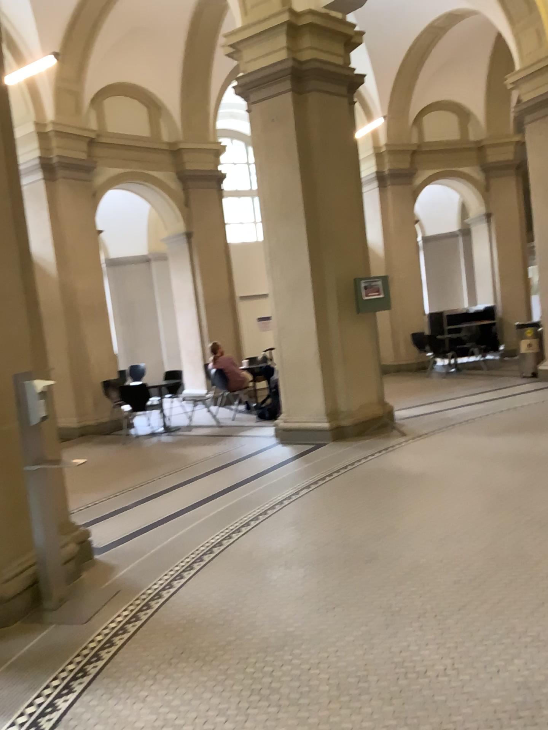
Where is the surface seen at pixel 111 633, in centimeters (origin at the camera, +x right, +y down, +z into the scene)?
(-82, 136, 307)

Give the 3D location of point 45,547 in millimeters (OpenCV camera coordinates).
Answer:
(-1290, 1039, 3434)

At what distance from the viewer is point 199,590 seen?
3434 millimetres

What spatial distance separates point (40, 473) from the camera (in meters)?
3.43

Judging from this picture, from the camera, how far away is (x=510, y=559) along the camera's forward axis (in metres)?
3.37

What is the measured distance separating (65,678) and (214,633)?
68 centimetres

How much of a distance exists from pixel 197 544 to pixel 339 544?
98cm

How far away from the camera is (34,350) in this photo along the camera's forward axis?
3920 mm

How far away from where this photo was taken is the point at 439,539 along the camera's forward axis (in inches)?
148

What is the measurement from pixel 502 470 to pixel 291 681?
311 cm

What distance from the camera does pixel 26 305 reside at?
382 centimetres

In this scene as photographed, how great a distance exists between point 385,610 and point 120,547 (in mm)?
2067

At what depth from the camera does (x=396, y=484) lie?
4953 mm

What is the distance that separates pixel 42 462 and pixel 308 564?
1.71 meters

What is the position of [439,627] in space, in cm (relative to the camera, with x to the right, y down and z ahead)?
(74, 120, 276)

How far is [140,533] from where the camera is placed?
177 inches

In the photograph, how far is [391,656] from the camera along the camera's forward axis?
102 inches
